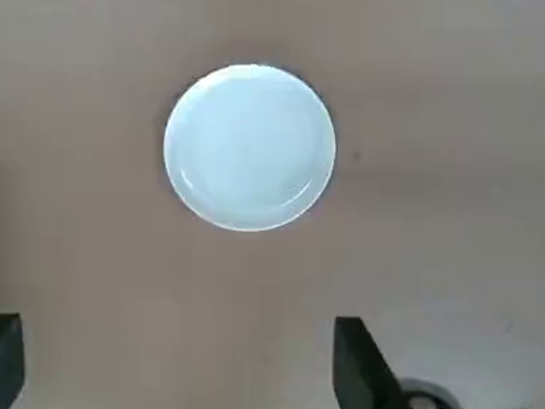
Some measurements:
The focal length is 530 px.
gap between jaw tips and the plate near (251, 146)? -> It's 17.0 inches.
